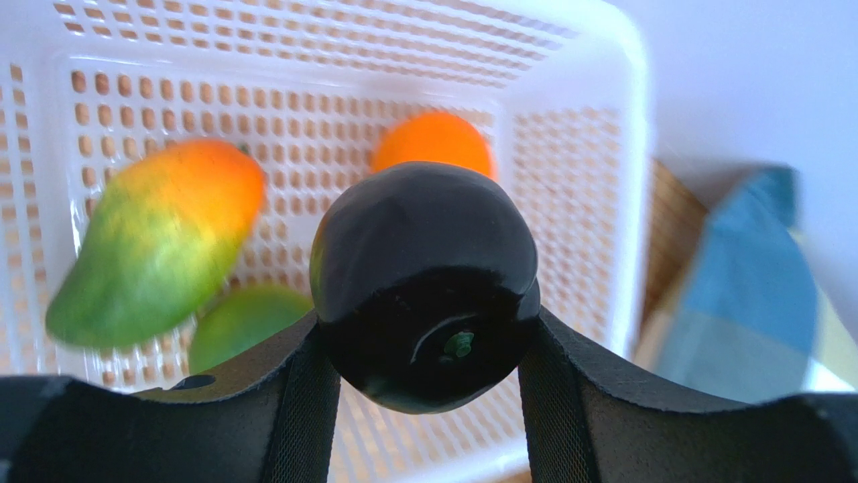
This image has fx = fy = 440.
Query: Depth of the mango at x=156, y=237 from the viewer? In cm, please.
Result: Roughly 20.0 cm.
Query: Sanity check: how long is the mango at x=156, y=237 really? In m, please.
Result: It's 0.116 m long.
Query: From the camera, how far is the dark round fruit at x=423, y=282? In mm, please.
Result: Roughly 96 mm from the viewpoint.
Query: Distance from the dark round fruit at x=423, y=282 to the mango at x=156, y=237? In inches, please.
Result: approx 6.5 in
